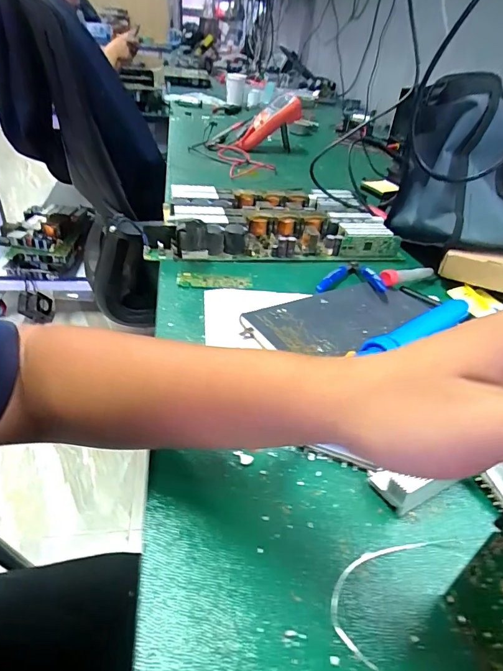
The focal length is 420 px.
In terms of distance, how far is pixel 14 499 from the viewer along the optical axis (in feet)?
3.53

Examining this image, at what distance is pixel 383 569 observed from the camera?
0.25 m

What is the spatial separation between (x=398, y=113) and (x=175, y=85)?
1.26 metres

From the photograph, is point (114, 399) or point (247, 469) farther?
point (247, 469)

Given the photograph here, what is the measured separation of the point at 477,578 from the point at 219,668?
0.14 m

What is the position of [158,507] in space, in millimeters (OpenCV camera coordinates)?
(-60, 111, 266)

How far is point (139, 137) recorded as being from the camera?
1.04 m

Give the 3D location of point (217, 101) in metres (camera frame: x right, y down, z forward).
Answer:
(-0.135, -0.921, 1.658)

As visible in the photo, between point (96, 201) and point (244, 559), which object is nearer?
point (244, 559)

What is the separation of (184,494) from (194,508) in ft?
0.04

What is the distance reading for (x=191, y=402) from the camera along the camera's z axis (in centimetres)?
23.7

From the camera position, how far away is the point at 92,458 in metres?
1.17

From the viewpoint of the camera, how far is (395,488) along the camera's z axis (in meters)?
0.27

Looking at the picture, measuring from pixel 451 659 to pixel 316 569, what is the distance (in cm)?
7.9

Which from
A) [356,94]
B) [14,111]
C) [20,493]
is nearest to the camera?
[14,111]

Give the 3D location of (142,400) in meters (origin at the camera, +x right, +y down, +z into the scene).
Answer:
(-0.067, 0.040, 0.256)

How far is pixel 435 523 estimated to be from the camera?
0.28 meters

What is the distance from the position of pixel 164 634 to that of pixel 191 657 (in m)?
0.02

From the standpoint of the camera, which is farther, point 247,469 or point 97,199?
point 97,199

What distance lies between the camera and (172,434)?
0.26 m

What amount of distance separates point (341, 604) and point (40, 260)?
1636mm

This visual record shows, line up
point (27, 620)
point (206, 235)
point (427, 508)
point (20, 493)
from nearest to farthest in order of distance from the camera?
point (427, 508)
point (27, 620)
point (206, 235)
point (20, 493)

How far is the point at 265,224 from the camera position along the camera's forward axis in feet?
1.97
